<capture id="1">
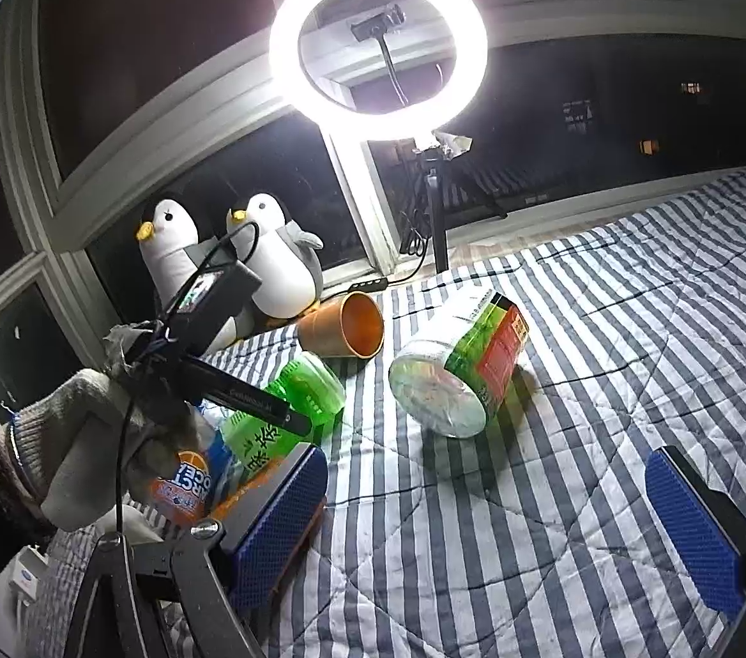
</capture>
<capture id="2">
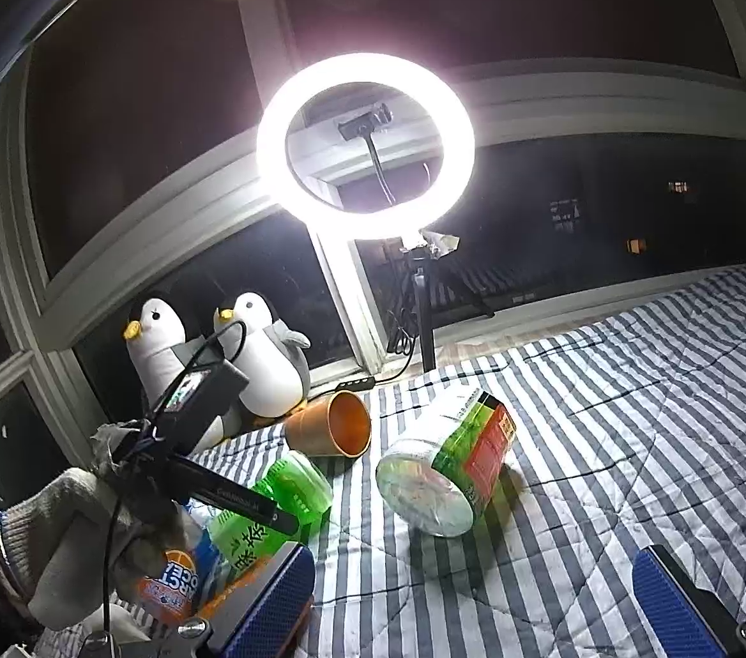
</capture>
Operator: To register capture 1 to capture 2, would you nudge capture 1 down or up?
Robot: Down.
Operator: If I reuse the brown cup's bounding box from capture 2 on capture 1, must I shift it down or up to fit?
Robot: Up.
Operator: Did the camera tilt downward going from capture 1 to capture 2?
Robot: No.
